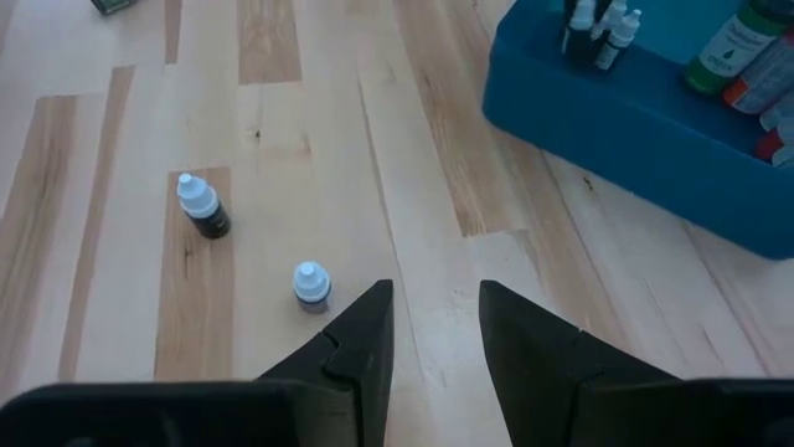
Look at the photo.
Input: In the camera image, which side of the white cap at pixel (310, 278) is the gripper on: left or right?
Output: Right.
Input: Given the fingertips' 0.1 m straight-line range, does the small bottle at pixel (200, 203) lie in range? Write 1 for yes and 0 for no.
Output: 0
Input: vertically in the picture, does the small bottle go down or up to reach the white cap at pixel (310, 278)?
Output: Down.
